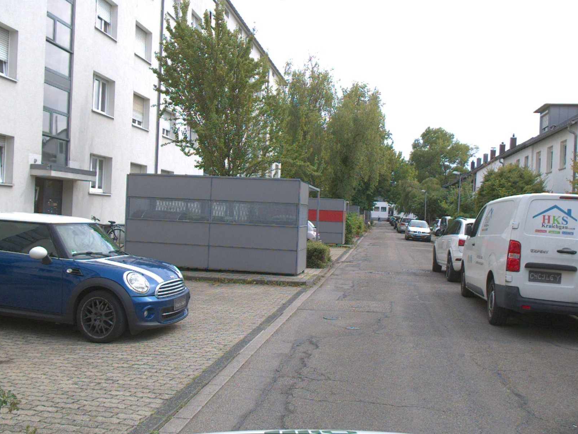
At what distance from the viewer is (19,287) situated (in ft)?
23.5

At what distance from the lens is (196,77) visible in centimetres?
1895

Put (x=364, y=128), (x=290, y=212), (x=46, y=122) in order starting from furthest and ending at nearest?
(x=364, y=128), (x=46, y=122), (x=290, y=212)

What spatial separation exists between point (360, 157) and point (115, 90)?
24.1 metres

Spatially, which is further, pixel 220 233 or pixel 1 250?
pixel 220 233

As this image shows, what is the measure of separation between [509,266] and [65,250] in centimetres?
588

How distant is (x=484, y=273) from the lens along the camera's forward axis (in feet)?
31.9

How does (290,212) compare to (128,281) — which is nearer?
(128,281)

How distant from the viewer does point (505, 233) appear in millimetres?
8554

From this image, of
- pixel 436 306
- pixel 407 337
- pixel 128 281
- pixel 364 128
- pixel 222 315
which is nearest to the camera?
pixel 128 281

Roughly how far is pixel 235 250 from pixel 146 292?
7462mm

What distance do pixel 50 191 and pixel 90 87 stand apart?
12.3ft

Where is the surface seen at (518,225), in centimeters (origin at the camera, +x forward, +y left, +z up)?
(806, -315, -12)

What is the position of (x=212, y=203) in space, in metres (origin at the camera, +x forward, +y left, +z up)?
(14.57, 1.91, 0.32)

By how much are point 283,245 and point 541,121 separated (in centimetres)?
3094

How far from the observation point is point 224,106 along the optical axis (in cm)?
1844

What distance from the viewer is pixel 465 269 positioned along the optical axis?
39.1 ft

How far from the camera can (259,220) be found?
14.4 metres

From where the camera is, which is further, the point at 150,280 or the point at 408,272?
the point at 408,272

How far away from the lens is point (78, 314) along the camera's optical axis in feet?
22.9

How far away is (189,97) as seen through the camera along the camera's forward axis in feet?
62.3

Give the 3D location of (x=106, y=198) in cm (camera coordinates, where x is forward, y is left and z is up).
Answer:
(2197, 690, 67)

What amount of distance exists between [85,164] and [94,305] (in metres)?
14.4
